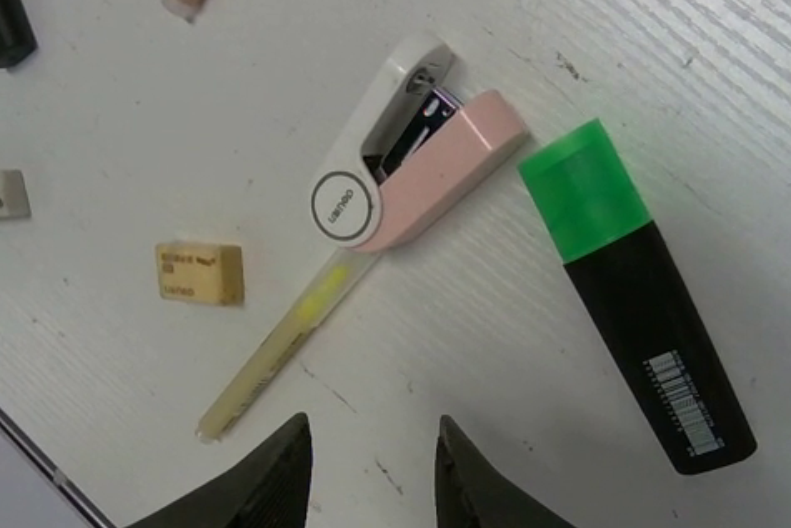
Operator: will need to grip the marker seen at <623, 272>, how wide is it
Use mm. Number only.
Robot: 26
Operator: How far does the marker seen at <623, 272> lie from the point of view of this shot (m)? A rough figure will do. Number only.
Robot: 0.18
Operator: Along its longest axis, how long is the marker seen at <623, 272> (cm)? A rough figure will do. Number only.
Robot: 10
